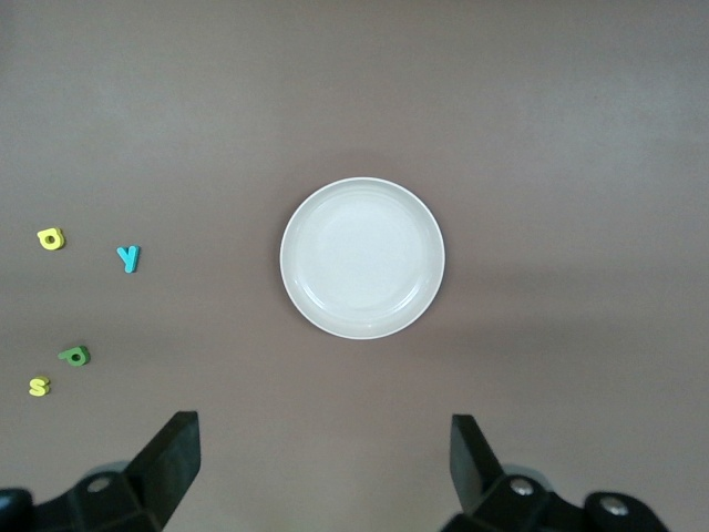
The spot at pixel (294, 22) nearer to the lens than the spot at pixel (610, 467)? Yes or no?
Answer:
yes
